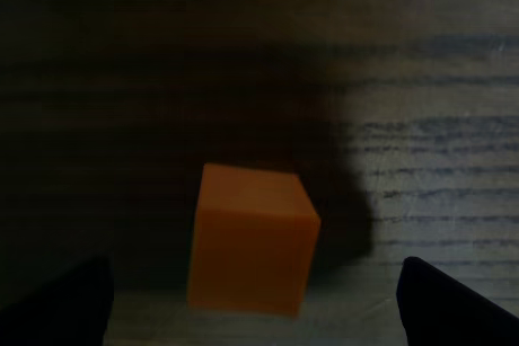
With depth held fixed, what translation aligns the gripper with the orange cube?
2 millimeters to the right, then 28 millimeters up.

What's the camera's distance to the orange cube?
75 millimeters.

